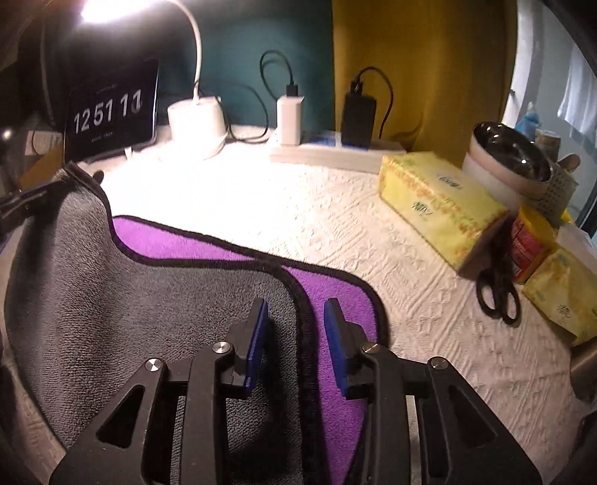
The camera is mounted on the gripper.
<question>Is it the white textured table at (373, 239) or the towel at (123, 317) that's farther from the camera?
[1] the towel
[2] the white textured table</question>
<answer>2</answer>
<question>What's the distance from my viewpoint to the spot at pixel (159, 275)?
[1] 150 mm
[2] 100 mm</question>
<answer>1</answer>
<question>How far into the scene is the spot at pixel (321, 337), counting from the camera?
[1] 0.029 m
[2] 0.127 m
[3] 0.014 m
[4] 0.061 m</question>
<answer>2</answer>
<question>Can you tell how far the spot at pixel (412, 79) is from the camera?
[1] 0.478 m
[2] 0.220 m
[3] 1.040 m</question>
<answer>2</answer>
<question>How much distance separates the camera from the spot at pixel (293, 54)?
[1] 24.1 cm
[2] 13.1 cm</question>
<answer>1</answer>
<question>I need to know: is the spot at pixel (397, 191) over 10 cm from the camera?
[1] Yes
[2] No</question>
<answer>1</answer>
